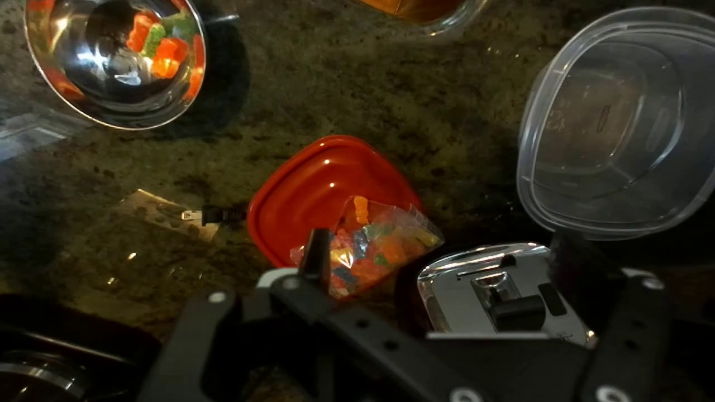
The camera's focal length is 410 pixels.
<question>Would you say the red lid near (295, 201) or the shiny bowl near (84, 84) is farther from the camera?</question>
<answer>the red lid</answer>
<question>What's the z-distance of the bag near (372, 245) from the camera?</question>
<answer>39.2 centimetres</answer>
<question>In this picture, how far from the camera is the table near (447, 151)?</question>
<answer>39.2 centimetres</answer>
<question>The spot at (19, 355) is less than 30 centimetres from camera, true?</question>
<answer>no</answer>
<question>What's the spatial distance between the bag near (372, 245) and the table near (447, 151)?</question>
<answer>11.5 centimetres</answer>
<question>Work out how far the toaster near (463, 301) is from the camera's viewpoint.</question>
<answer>35.5 centimetres</answer>
